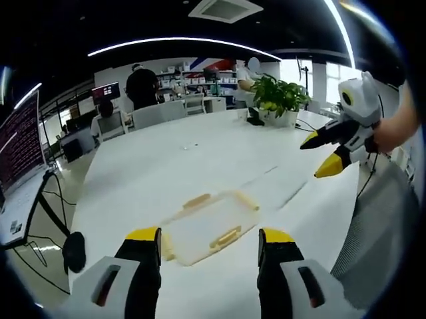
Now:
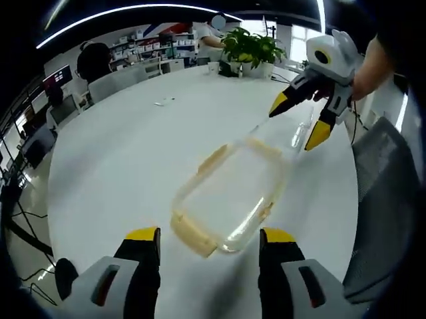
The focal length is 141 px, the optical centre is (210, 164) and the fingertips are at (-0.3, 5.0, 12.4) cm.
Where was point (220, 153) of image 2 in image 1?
[203, 199]
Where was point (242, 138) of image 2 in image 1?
[231, 190]
